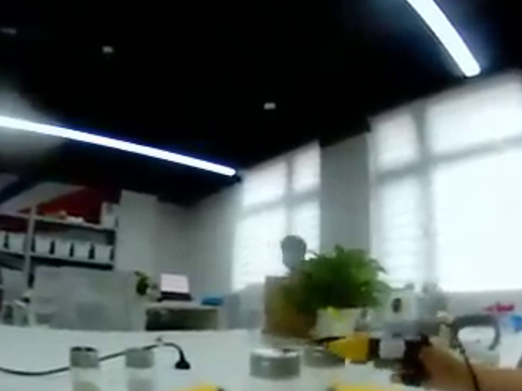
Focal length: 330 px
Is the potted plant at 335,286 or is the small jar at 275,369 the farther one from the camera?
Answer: the potted plant
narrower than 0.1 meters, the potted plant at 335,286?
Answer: no
